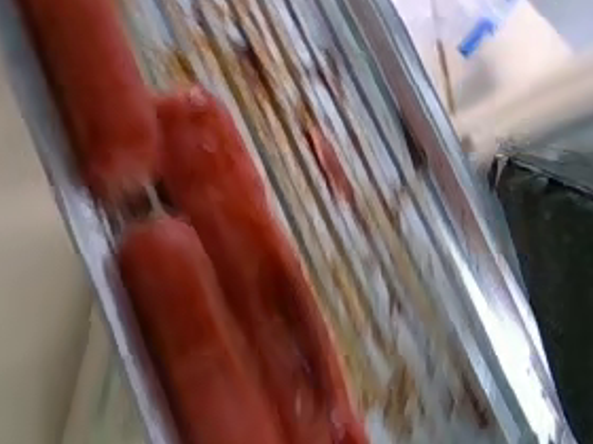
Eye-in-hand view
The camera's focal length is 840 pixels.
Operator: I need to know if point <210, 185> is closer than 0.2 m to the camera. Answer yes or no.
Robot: yes
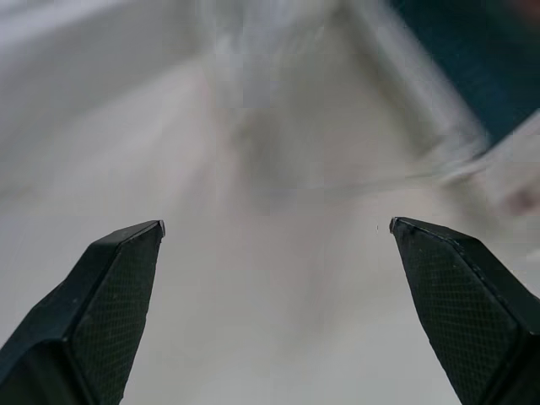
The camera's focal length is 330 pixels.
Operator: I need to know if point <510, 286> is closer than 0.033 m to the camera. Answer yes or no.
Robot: no
